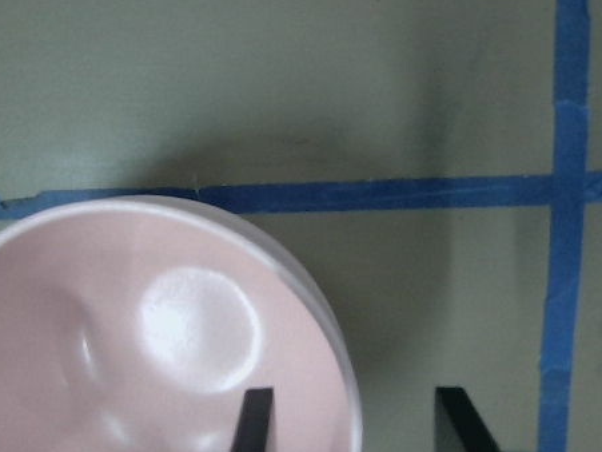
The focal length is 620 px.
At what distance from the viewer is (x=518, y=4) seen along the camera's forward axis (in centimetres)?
17.5

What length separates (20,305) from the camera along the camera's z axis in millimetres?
190

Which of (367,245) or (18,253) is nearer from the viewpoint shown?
(18,253)

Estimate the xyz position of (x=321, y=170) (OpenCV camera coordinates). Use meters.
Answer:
(0.006, -0.018, 0.196)

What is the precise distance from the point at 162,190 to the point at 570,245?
13.2cm

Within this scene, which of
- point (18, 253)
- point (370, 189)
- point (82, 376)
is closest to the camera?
point (18, 253)

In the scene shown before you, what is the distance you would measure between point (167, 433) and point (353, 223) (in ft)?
0.33

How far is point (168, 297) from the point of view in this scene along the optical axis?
213mm

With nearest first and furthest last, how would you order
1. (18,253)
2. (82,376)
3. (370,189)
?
(18,253) → (370,189) → (82,376)

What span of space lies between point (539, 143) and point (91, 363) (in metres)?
0.17

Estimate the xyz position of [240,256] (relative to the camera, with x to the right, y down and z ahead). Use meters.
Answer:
(-0.019, 0.010, 0.201)

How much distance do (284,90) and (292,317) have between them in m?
0.07

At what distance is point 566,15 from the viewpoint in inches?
6.88

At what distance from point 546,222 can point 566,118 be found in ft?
0.11

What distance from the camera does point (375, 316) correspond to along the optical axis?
208 mm

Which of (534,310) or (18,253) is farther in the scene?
(534,310)

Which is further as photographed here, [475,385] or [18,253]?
[475,385]

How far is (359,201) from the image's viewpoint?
0.20m

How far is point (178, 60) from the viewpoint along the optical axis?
7.55 inches

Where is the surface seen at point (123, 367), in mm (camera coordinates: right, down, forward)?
(-63, 50, 224)

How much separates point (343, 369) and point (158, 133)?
0.309 feet

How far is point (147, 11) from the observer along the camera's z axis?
7.42 inches

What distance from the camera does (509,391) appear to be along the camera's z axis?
21.1cm
